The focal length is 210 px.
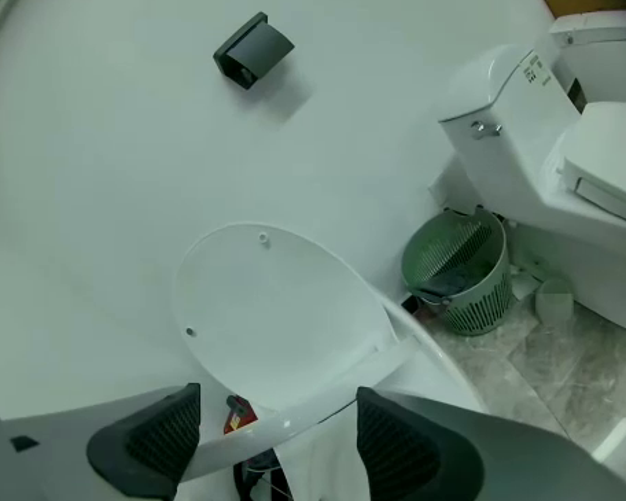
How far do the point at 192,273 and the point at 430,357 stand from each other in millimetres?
445

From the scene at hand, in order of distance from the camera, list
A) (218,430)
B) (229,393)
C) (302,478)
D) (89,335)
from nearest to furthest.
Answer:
1. (302,478)
2. (89,335)
3. (218,430)
4. (229,393)

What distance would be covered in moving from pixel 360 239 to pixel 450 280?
0.411 m

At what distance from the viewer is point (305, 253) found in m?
0.338

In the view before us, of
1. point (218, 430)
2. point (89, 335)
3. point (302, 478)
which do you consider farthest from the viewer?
point (218, 430)

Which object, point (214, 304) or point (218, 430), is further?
point (218, 430)

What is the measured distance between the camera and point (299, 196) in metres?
0.643

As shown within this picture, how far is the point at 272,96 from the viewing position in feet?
1.773

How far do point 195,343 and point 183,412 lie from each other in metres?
0.385

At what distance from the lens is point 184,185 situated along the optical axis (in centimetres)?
55.9

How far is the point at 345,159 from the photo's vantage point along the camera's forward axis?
2.086 feet

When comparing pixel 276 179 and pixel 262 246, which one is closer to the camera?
pixel 262 246

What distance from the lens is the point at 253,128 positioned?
557mm

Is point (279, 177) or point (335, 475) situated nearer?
point (335, 475)

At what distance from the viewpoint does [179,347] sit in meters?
0.721

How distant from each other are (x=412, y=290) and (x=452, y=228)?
1.089 feet

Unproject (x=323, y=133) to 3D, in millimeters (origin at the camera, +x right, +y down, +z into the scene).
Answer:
(39, -347, 601)

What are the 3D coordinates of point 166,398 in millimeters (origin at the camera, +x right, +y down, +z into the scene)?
(-52, 53, 51)

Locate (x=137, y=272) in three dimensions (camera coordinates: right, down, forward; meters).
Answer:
(-0.638, 0.059, 0.594)

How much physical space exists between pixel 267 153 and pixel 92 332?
3.177ft

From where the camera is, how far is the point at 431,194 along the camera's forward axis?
724 mm

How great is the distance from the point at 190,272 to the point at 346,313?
0.976ft

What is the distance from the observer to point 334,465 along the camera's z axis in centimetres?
29.3
